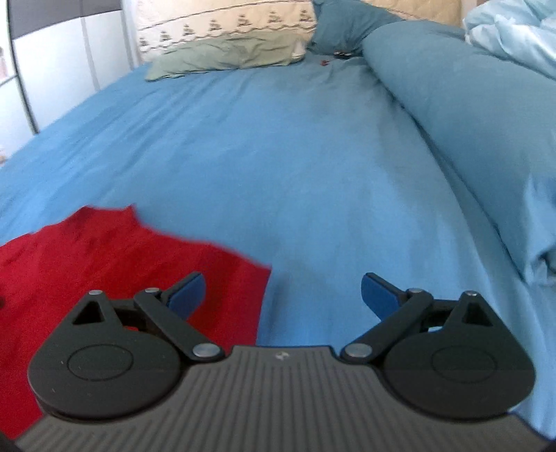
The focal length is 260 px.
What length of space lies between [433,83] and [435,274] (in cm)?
29.5

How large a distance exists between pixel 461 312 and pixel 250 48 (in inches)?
38.05

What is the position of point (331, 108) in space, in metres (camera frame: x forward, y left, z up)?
(0.444, -0.093, 0.209)

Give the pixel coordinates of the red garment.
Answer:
(87, 264)

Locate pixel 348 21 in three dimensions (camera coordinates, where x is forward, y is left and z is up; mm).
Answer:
(819, -279, 832)

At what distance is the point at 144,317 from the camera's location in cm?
7.5

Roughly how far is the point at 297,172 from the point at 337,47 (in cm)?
91.1

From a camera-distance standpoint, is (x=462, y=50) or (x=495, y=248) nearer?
(x=495, y=248)

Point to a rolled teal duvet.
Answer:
(468,132)

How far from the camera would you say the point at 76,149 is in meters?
0.445

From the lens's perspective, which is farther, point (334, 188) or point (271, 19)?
point (271, 19)

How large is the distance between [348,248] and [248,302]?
0.100 meters

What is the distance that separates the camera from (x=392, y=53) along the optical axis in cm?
44.7

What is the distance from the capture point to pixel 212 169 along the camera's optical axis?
326mm

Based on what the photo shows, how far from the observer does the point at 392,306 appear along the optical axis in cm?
9.6

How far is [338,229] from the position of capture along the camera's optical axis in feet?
0.768

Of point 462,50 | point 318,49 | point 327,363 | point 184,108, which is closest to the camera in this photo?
point 327,363

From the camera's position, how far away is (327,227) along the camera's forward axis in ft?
0.779

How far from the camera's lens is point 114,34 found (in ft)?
3.323

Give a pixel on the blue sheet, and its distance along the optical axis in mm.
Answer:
(312, 156), 327 mm
